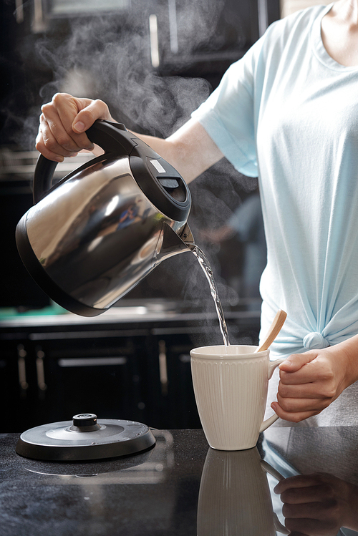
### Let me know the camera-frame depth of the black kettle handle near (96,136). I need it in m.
Around 0.91 m.

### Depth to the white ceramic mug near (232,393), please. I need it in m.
Around 0.85 m.

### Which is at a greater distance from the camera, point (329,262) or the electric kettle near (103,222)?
Point (329,262).

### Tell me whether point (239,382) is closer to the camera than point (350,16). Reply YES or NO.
YES.

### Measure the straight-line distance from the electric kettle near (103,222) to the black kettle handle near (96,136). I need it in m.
Around 0.12 m.

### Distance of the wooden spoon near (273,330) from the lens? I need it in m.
Around 0.90 m.

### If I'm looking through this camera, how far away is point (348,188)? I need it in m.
Around 1.10 m.

